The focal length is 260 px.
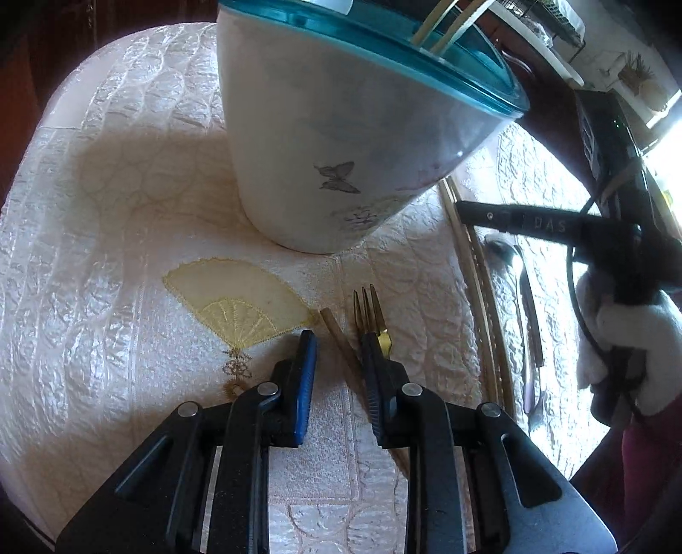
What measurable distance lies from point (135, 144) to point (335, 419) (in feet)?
0.633

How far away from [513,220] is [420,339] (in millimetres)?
105

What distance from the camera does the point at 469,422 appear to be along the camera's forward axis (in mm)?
65

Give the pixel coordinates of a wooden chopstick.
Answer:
(336, 333)

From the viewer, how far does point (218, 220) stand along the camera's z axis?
0.122 metres

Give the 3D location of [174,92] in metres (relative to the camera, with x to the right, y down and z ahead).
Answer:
(-0.114, -0.130, 0.122)

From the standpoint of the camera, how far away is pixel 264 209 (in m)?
0.106

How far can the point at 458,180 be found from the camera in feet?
0.657

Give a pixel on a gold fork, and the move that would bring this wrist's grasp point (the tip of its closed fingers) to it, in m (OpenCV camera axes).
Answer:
(368, 310), offset (0.016, -0.018, 0.003)

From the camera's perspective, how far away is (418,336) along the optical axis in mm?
137

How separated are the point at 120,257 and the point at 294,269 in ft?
0.302

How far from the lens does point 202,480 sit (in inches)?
1.82

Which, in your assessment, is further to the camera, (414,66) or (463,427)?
(463,427)

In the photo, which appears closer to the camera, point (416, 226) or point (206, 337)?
point (206, 337)

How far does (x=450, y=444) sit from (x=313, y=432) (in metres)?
0.069

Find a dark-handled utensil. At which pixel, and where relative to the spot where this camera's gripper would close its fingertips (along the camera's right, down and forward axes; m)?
[529, 307], offset (0.166, -0.010, 0.052)

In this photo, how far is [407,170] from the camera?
69 millimetres

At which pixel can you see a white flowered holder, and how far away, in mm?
(333,141), 60 mm

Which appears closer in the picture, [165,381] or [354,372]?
[165,381]

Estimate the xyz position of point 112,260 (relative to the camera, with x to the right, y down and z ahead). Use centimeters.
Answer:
(-11.3, -0.9, 9.5)

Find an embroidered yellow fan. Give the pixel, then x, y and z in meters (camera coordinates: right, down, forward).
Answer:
(239, 302), at (-0.045, 0.011, 0.113)

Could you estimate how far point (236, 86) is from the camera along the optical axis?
53 millimetres
